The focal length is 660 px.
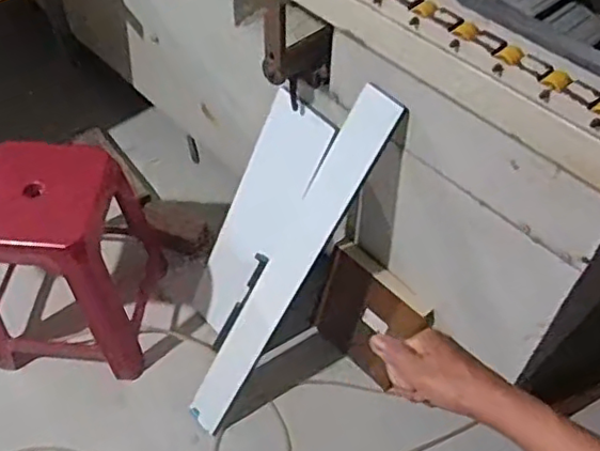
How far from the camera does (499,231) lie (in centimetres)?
104.0

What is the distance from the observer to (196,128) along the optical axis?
171.4 centimetres

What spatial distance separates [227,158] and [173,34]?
353 millimetres

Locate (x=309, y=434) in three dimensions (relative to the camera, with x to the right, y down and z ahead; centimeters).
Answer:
(1.8, 42.8, 136.0)

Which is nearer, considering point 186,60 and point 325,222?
point 325,222

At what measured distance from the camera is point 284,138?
50.22 inches

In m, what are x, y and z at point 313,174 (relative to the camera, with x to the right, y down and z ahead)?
(0.025, -0.096, 1.255)

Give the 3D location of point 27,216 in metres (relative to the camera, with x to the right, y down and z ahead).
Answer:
(-0.509, -0.017, 1.214)

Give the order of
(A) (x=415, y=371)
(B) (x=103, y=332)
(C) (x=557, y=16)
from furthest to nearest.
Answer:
1. (B) (x=103, y=332)
2. (C) (x=557, y=16)
3. (A) (x=415, y=371)

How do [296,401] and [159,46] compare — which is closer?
[296,401]

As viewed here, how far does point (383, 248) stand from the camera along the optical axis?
128.4cm

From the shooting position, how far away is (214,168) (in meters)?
1.820

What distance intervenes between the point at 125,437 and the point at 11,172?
1.931 ft

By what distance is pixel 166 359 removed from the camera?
1.429 meters

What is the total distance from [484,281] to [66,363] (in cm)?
90.4

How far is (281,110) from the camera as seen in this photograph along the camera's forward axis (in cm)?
125.9

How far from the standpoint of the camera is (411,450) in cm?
130.1

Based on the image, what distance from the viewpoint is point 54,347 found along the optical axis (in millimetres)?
1403

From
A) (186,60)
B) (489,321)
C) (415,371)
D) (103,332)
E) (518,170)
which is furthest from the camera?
(186,60)

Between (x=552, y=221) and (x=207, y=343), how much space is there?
797mm

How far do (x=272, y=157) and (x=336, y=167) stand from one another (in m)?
0.171

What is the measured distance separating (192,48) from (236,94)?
14.4cm
